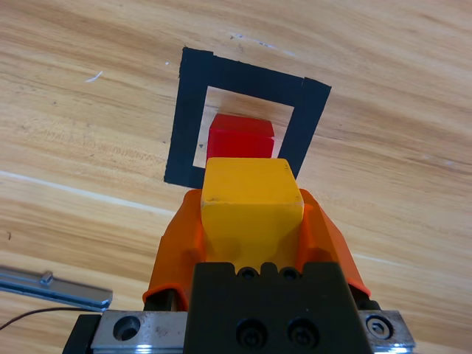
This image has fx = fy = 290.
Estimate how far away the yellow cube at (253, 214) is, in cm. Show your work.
Actual size ~ 3.9 cm
Opposite edges: (201, 214), (302, 214)
Size in the image = 302 - 201 = 101 px
Distance = focal length * actual size / size in the image = 290 * 3.9 / 101 = 11.2 cm
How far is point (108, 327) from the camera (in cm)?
7.6
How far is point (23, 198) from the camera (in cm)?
25.0
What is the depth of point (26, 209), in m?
0.256
